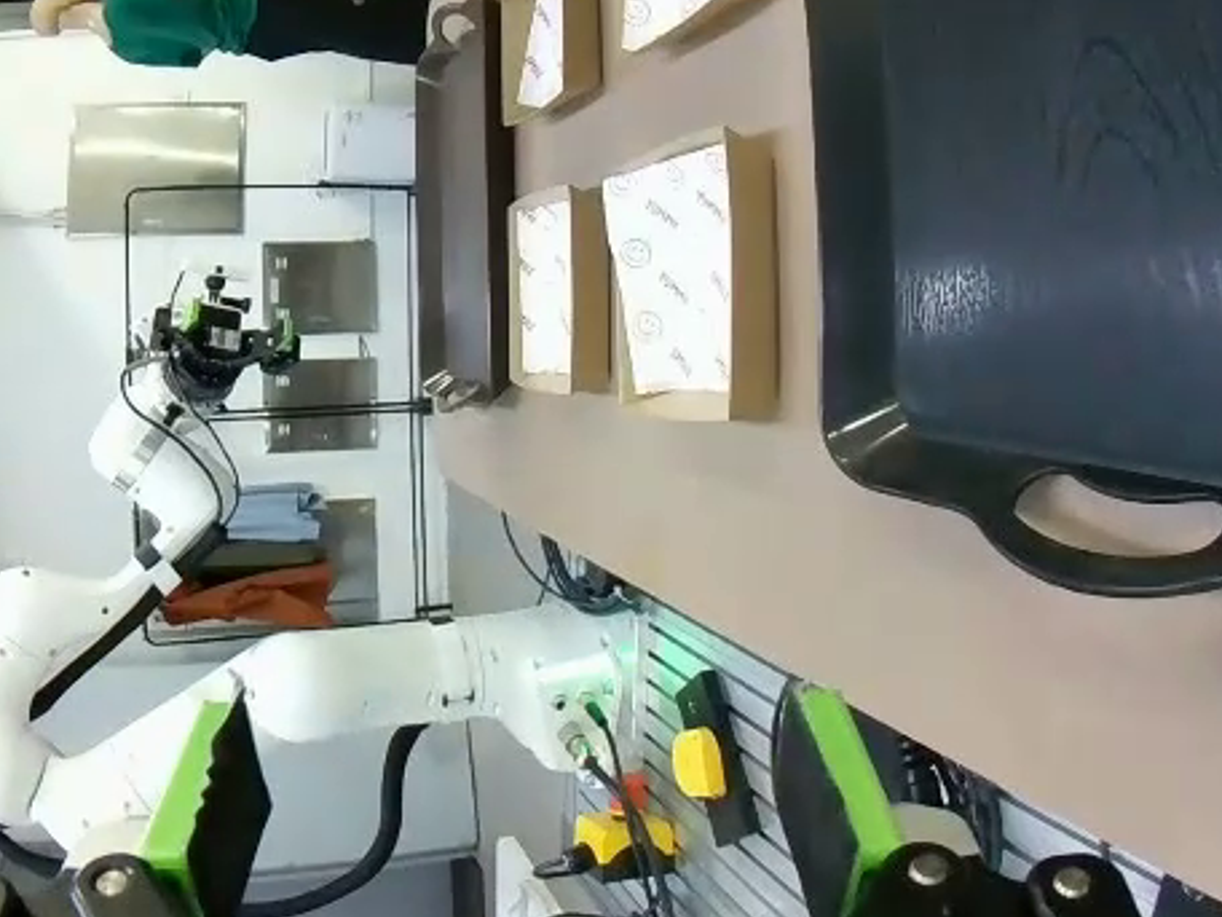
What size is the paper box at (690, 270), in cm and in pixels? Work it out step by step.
Actual size ≈ 14.8 cm
Edges: (690, 140), (690, 419)
Size in the image = 419 − 140 = 279 px
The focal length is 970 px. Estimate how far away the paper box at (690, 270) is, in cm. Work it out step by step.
Distance from the camera = focal length × actual size ÷ size in the image = 970 × 14.8 ÷ 279 = 51.5 cm
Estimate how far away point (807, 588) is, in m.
0.448
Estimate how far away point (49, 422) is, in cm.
402.0
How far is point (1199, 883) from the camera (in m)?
0.225
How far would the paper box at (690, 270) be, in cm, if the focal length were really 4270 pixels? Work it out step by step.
Distance from the camera = focal length × actual size ÷ size in the image = 4270 × 14.8 ÷ 279 = 226.5 cm
